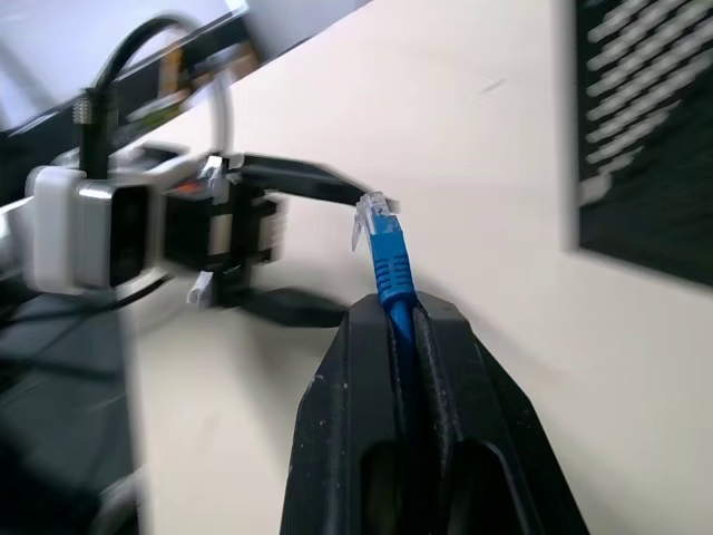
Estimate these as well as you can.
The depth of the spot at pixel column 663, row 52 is 14 cm.
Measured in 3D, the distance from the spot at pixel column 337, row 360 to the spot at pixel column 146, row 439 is 22 cm.
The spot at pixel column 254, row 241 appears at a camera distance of 21 cm.
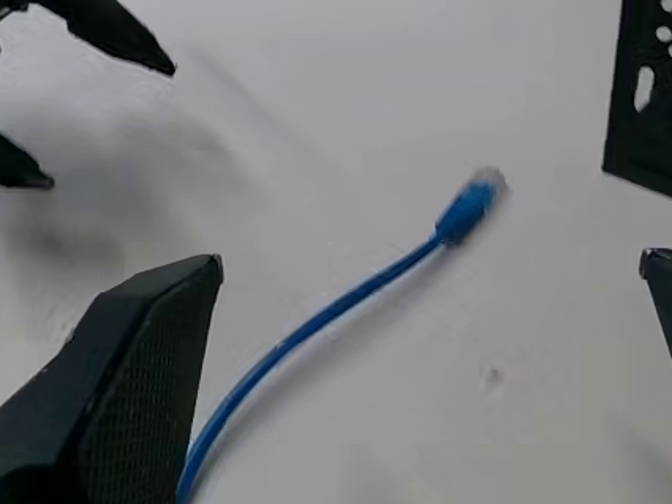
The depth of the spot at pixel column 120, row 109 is 34 cm.
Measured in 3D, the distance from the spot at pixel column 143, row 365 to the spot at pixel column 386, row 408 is 13 cm.
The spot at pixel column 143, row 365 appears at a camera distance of 7 cm.
